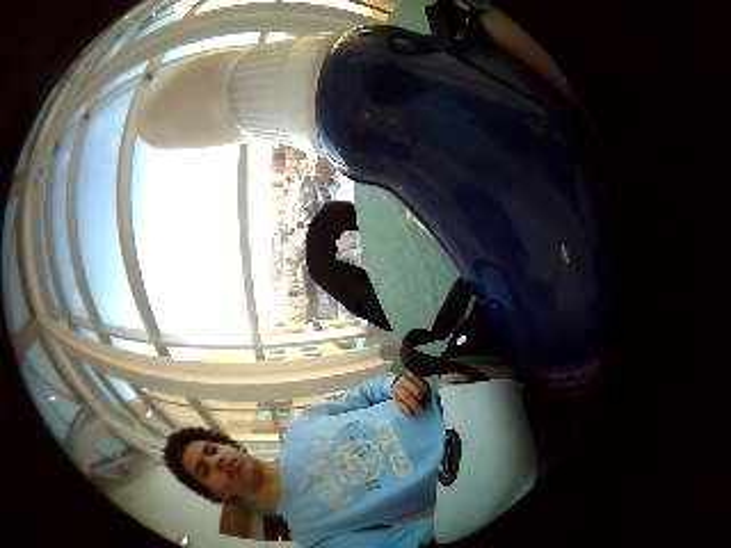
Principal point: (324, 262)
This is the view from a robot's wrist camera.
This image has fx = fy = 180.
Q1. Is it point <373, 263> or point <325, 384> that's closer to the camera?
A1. Point <373, 263>

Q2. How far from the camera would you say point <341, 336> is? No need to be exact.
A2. Approx. 1789 millimetres

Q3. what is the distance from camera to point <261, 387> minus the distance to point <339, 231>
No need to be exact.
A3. Approx. 332 millimetres

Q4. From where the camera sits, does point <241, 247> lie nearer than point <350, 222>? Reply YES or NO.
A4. NO

